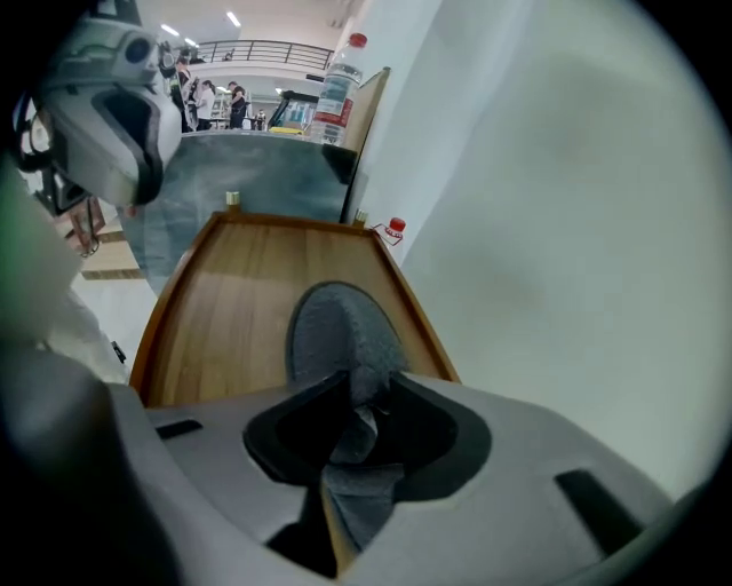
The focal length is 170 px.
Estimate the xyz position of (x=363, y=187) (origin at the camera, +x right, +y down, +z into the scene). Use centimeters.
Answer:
(-1.2, -20.1, 32.0)

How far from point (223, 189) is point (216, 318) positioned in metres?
0.246

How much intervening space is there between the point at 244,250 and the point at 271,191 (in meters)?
0.130

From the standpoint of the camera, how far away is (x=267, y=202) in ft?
0.890

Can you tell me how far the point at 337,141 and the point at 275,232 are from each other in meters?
0.217

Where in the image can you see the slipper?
(337, 333)

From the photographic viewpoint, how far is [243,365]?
0.120 meters

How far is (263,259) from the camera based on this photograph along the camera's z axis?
0.209 meters

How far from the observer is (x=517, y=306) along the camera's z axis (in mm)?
232

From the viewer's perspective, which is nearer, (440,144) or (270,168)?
(270,168)

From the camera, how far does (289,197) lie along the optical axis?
28.1 centimetres

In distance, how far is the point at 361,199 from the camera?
0.331 metres

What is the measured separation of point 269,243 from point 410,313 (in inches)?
9.04

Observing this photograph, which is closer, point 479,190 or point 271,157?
point 271,157

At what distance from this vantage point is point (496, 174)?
0.779 ft

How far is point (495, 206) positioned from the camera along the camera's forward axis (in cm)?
25.3

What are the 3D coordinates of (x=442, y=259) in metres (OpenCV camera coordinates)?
(0.165, -0.063, 0.371)

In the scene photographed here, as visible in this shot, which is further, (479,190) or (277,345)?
(479,190)
